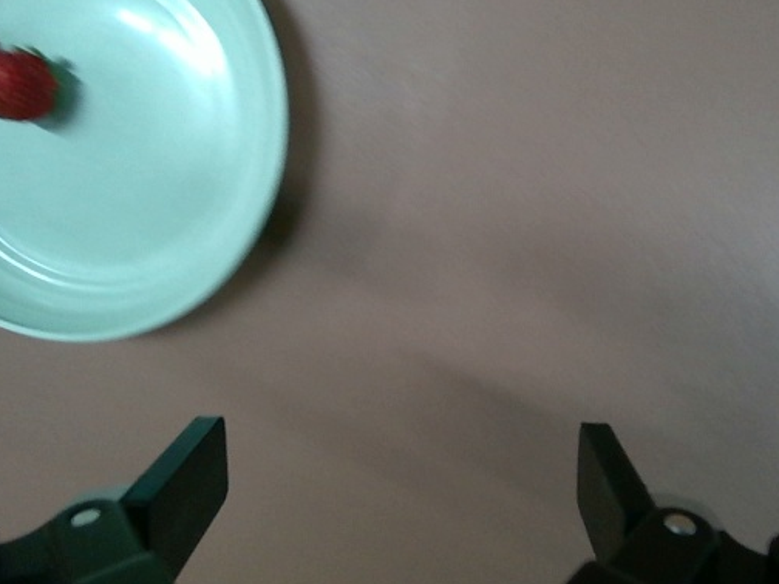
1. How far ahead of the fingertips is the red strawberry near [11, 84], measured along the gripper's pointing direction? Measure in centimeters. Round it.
9 cm.
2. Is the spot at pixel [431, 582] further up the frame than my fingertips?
No.
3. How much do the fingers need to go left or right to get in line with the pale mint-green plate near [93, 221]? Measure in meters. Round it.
Left 0.15 m.
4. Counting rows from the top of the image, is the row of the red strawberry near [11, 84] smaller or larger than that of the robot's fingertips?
Smaller.
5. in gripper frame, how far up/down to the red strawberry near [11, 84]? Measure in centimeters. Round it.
Up 11 cm.
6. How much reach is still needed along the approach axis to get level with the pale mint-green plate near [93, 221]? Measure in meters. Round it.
0.11 m.
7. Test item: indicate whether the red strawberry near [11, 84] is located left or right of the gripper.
Left.
